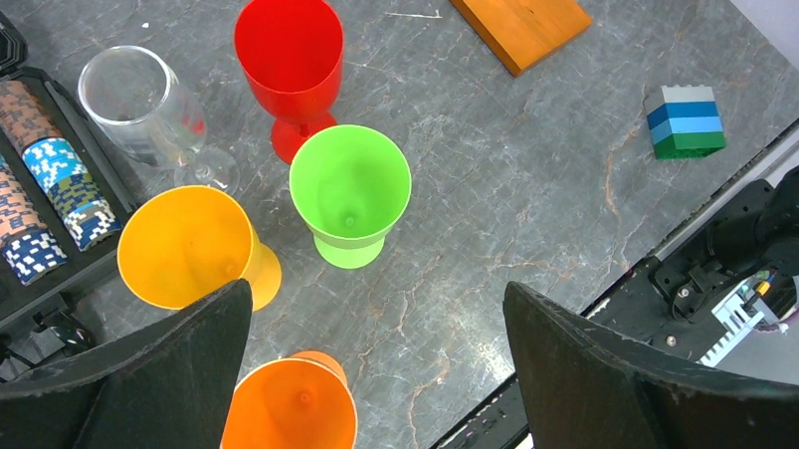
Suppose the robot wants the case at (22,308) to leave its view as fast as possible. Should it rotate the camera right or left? Right
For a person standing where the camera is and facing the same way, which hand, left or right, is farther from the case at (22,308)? Right
